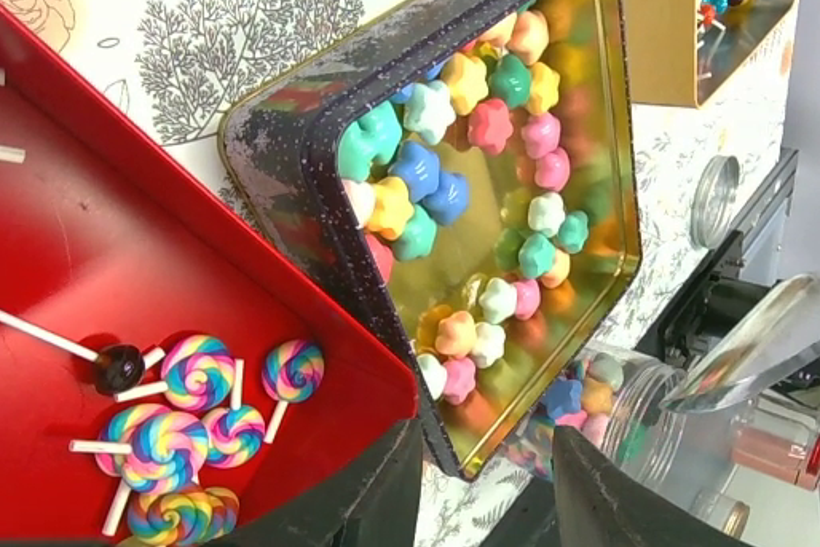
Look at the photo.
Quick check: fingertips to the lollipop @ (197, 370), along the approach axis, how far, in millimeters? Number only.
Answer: 48
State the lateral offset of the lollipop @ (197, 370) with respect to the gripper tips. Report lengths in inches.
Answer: left 3.8
